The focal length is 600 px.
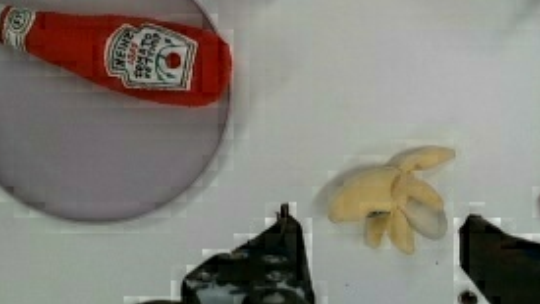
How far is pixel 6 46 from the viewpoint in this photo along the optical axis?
0.55 meters

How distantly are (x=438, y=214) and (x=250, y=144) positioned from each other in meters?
0.19

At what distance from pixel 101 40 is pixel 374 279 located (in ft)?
1.09

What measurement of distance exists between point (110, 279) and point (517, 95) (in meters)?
0.43

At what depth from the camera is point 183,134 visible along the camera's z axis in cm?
57.8

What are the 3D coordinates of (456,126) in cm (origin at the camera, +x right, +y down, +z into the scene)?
(17.9, -2.5, 58.2)

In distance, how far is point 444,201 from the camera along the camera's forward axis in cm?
58.3

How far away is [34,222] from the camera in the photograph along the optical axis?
58.2 centimetres

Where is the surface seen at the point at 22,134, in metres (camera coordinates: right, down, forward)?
(-0.233, -0.017, 0.570)

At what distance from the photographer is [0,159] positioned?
0.57m

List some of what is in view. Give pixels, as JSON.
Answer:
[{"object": "white table", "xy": [134, 295]}]

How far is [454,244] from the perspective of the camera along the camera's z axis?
0.58 meters

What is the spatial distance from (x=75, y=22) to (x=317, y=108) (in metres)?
0.23

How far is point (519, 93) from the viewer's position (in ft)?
1.91

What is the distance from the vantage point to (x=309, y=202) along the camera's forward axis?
1.904ft
